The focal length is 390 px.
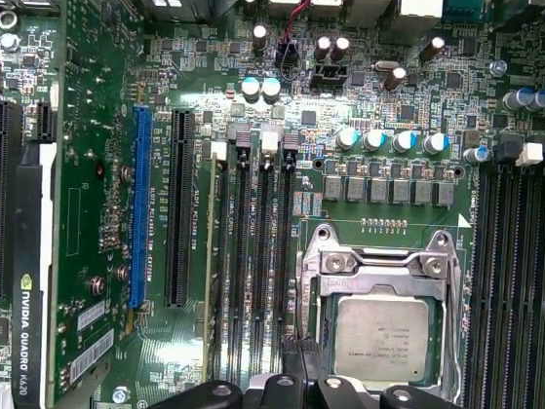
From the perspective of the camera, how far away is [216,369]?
17.9 cm

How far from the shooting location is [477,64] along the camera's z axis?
183 mm

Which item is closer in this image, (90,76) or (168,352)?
(90,76)

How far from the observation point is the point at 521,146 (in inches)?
6.52

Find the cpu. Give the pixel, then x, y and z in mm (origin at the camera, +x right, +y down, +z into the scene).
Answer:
(381, 336), at (50, 60, 175)

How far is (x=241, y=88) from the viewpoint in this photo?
18.1cm

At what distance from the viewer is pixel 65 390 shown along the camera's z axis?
118 millimetres

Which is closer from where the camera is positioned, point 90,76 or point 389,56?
point 90,76

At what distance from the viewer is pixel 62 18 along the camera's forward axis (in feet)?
0.36

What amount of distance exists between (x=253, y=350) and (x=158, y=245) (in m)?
0.07

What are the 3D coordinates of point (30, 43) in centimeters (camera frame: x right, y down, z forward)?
(-11.4, -7.6, 18.0)

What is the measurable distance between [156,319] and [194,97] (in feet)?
0.35

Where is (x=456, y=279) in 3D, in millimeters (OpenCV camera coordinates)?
(87, 36, 182)

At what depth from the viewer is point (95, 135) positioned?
129mm

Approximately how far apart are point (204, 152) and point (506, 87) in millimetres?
146

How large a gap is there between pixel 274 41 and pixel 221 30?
25mm

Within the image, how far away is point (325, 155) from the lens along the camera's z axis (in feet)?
0.60
